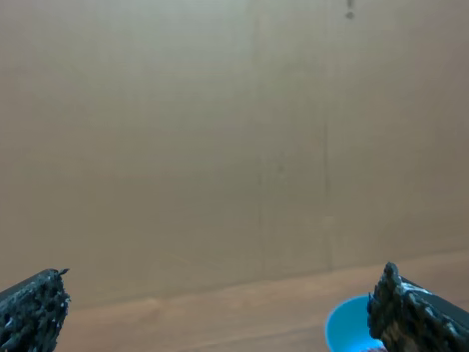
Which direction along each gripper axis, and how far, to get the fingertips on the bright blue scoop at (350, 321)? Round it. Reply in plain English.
6 inches to the right, 11 inches down and 9 inches forward to get there.
